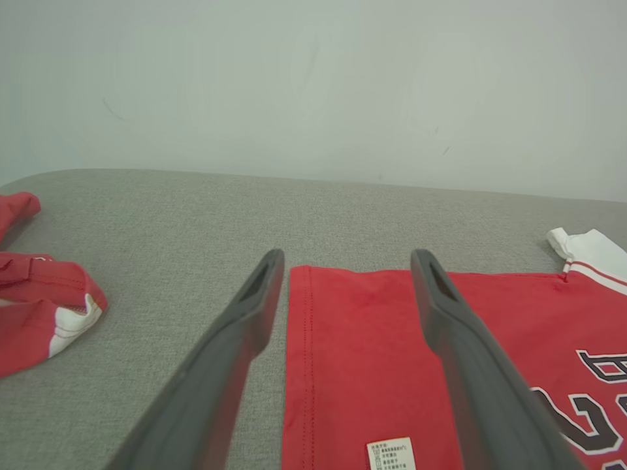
extra camera distance the surface at 232,134 compared to the surface at 127,422 - 35.5 cm
nearest pick (the surface at 370,369, the surface at 189,64) - the surface at 370,369
range to the surface at 315,270 - 26.5 cm
the surface at 127,422 to the surface at 445,116 dist - 57.1 cm
